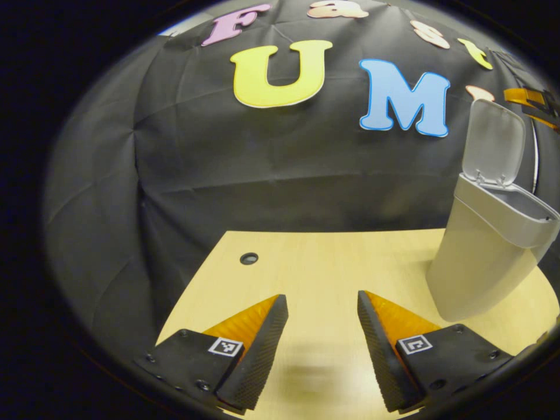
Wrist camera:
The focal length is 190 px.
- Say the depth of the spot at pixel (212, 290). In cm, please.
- Approximately 40.7cm.
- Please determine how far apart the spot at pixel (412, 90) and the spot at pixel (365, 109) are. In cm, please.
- Approximately 18.7cm.
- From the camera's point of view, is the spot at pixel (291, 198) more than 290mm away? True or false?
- True.
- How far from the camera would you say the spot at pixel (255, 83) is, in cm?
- Approximately 45.7cm.
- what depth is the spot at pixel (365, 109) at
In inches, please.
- Approximately 17.5in.
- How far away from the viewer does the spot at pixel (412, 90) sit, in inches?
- Approximately 13.8in.
